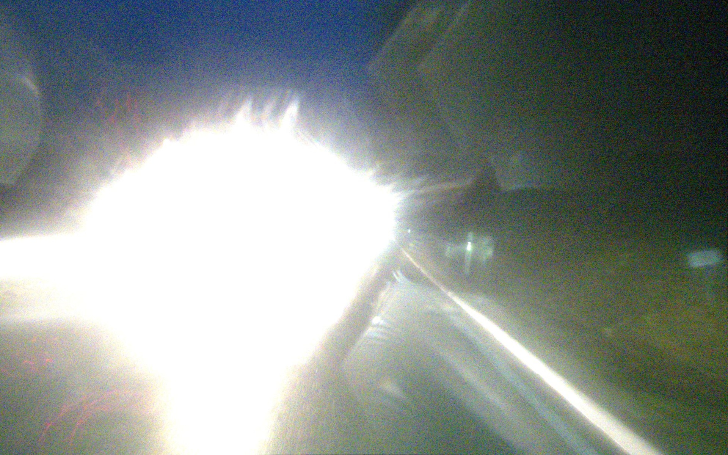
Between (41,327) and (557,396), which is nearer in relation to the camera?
(557,396)

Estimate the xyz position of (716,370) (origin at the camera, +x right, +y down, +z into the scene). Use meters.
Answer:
(2.97, 1.23, 10.88)

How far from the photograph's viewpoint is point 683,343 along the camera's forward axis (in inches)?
486

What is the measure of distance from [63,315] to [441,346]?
5.87m

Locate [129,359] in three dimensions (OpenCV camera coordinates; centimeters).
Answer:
(-225, 131, 1259)

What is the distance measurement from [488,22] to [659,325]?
1018 inches

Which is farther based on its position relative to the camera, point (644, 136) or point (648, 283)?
point (644, 136)

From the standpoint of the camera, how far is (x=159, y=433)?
8522 millimetres

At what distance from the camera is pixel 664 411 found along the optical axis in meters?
8.83

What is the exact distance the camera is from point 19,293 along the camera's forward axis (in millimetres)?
22363

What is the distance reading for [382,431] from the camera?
8789mm

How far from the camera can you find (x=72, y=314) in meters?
17.5

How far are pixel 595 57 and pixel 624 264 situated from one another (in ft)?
56.2

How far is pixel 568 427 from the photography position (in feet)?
29.4

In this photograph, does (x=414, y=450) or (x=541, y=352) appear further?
(x=541, y=352)

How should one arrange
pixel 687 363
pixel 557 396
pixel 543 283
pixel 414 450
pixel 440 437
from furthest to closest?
pixel 543 283, pixel 687 363, pixel 557 396, pixel 440 437, pixel 414 450

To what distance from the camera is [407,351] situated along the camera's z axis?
44.0 feet

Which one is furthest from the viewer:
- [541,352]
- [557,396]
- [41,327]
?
[41,327]

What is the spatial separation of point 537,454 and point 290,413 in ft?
6.91

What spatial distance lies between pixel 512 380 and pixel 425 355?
167cm

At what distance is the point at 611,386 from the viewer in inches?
394

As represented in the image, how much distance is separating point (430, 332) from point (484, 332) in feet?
2.19

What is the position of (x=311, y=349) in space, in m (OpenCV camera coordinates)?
(-0.53, 1.33, 13.74)
